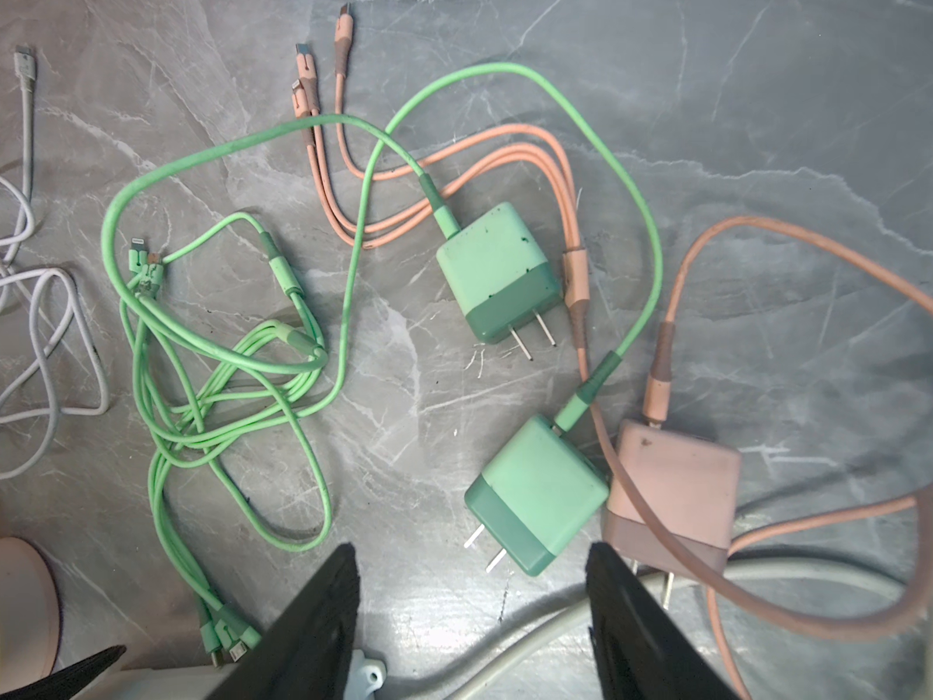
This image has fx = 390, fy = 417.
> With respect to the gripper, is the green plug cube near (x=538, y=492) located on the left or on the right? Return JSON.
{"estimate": "right"}
